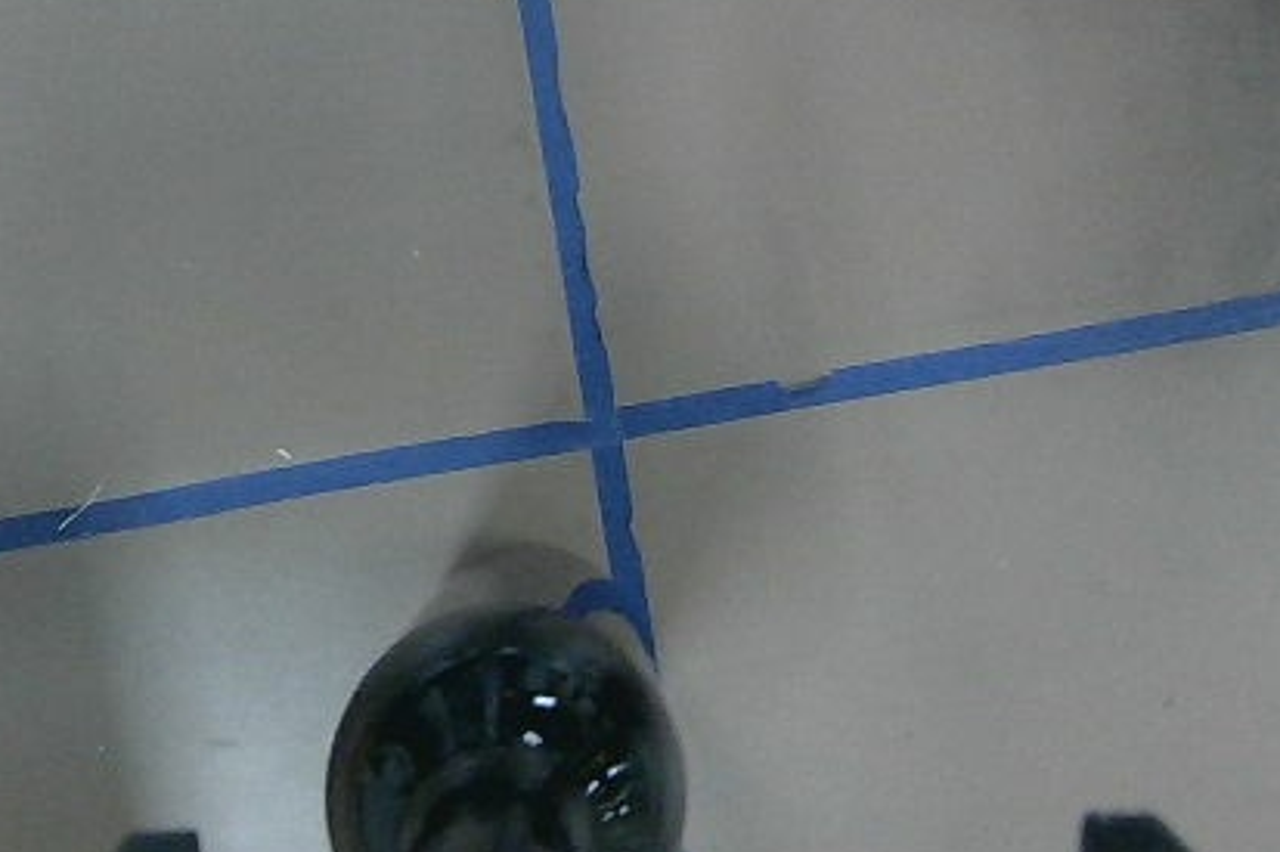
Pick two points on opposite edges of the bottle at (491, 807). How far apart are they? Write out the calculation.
True size ≈ 6.9 cm
Endpoints: (330, 807), (683, 807)
Size in the image = 683 - 330 = 353 px
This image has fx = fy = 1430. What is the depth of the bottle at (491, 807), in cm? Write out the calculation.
Depth = focal length × true size / size in the image = 1430 × 6.9 / 353 = 28.0 cm
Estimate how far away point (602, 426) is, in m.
0.435
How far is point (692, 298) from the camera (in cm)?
43.6
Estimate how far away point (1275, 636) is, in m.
0.427
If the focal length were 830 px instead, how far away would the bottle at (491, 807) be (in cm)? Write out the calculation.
Depth = focal length × true size / size in the image = 830 × 6.9 / 353 = 16.2 cm
